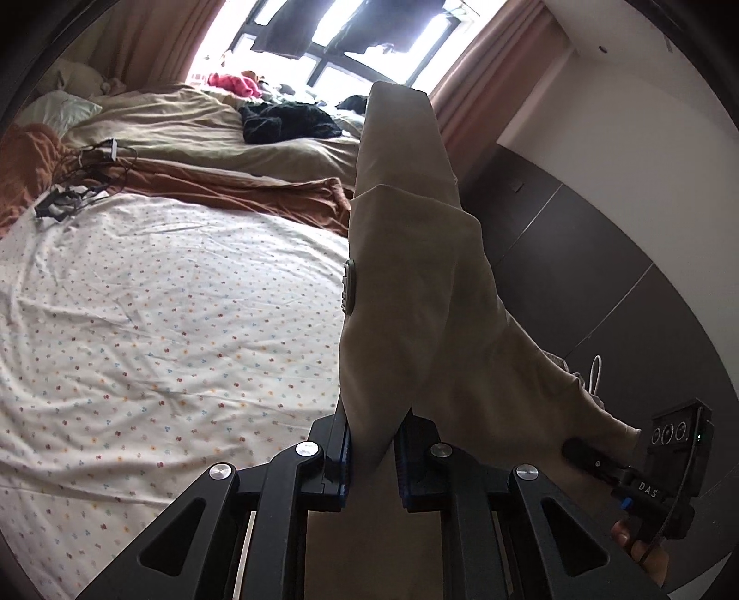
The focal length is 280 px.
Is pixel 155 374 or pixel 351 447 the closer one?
pixel 351 447

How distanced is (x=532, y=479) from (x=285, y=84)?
2221 mm

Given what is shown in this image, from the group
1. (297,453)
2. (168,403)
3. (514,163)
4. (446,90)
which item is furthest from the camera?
(514,163)

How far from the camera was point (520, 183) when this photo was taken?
1.48m

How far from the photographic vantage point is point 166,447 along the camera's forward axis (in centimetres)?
23.9

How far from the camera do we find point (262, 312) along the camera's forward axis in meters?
0.48

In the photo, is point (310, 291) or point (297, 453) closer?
point (297, 453)

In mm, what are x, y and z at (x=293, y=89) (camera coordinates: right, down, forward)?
(-532, -1584, 1408)

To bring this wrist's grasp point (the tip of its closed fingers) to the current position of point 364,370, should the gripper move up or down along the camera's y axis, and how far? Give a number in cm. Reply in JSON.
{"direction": "up", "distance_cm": 1.9}

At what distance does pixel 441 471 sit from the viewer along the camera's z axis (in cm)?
7.2

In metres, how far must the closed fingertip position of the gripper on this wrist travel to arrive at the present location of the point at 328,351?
0.37

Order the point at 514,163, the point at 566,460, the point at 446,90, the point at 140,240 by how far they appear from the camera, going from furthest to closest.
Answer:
the point at 514,163, the point at 446,90, the point at 140,240, the point at 566,460

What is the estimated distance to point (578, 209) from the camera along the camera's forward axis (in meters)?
1.17

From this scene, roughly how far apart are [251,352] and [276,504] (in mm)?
385

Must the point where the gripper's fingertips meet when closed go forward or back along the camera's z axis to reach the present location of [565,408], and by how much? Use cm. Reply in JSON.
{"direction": "forward", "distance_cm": 5.9}

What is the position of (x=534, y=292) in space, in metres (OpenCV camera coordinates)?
(0.915, -0.154, 1.389)

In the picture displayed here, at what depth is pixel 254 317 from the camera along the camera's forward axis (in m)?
0.46

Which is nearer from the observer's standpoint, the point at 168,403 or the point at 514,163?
the point at 168,403

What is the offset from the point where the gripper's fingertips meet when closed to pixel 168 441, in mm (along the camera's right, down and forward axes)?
(-235, 106, 115)

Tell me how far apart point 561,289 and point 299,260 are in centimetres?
133.1

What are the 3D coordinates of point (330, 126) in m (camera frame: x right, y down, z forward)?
(-0.188, -0.899, 1.081)

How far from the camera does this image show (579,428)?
0.18m

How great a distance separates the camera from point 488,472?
0.07 m

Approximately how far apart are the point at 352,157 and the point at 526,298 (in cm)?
117.7

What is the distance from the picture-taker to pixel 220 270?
19.40 inches

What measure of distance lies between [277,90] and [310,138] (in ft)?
2.96

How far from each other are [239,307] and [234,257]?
0.15 m
